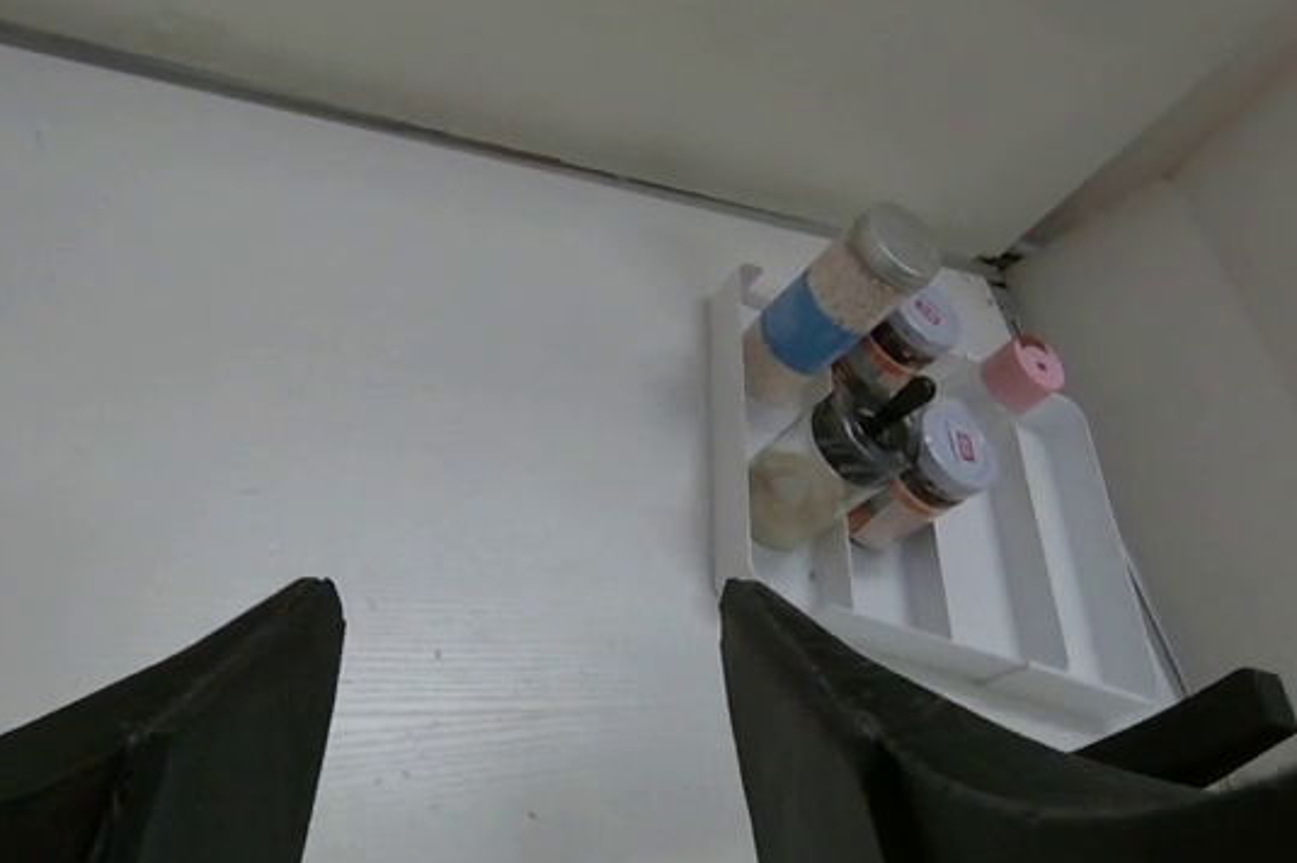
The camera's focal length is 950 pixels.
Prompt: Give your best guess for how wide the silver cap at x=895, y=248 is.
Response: 0.055 meters

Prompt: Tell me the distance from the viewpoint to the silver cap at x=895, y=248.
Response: 0.560 meters

